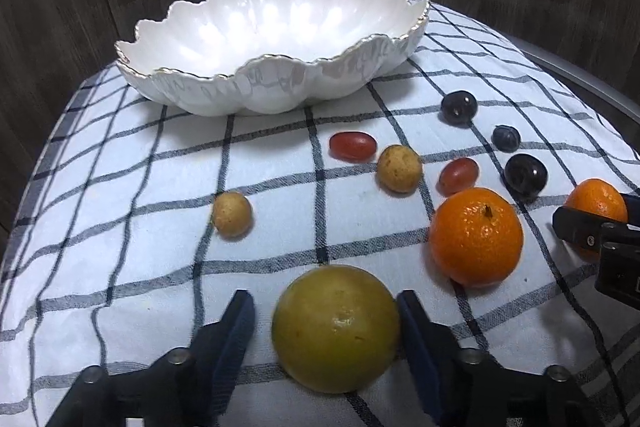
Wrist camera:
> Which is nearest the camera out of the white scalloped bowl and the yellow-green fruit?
the yellow-green fruit
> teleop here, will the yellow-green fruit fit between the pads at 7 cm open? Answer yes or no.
yes
